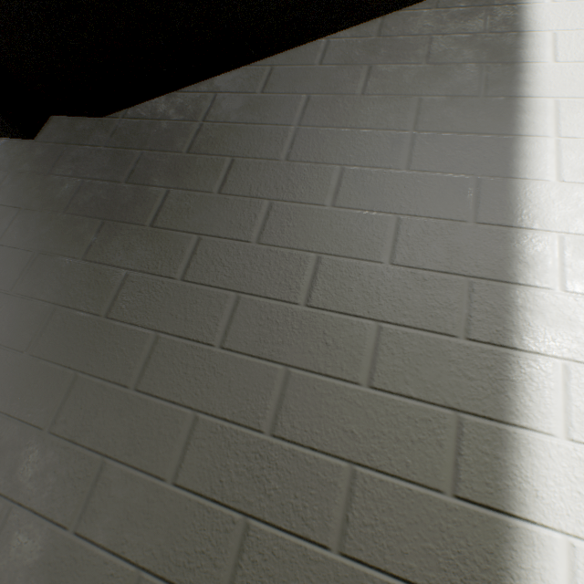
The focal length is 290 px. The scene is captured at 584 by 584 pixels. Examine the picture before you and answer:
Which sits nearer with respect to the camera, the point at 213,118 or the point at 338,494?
the point at 338,494

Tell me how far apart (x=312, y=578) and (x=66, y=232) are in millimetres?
1273

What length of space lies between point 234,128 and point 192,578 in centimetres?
134

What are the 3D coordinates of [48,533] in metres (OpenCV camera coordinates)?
(-0.59, 0.58, 0.70)

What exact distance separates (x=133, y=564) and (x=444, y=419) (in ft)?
2.50

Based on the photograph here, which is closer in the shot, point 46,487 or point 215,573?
point 215,573

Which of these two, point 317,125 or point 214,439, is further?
point 317,125

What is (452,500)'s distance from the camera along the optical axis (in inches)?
23.4

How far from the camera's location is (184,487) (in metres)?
0.69

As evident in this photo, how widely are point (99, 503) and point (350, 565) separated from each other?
597 millimetres

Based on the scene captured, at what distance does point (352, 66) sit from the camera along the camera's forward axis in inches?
44.7

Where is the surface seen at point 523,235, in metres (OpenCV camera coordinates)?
(0.61, -0.15, 0.77)

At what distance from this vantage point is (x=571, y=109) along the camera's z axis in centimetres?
89

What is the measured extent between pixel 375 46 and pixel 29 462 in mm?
1798

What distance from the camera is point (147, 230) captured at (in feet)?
3.30

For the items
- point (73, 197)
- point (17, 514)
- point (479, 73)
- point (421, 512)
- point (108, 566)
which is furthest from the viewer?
point (73, 197)

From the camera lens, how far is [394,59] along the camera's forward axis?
1107 millimetres

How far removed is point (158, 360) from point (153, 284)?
246 millimetres

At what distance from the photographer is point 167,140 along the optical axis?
1.16 meters

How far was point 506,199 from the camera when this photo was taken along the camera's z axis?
0.82 m

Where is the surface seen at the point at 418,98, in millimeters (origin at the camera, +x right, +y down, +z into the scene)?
(439, -674, 1015)

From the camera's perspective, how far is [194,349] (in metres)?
0.81

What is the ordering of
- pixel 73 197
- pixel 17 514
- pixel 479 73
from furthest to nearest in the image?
pixel 73 197, pixel 479 73, pixel 17 514
